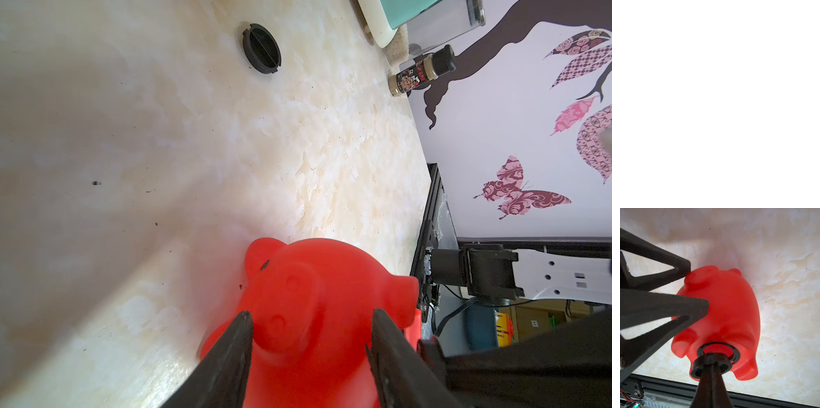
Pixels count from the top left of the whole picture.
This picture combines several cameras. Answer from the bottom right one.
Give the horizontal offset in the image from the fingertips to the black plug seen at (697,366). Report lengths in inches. left by 0.4 inches
